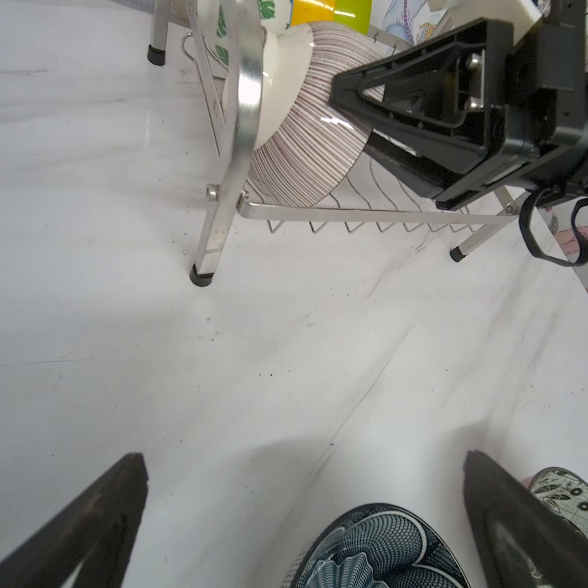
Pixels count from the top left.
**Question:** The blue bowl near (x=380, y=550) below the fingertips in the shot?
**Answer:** Yes.

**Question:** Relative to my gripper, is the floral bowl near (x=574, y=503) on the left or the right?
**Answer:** Right.

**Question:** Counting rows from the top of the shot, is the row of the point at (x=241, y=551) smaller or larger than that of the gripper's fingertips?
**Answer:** Larger.

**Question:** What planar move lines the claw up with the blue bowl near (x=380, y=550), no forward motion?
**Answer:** Right 43 mm, down 117 mm.

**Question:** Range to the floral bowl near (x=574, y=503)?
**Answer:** 247 mm.

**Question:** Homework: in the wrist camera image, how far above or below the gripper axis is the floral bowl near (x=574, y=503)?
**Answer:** Down 159 mm.

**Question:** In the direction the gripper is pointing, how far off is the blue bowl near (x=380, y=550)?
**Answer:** 41 mm.

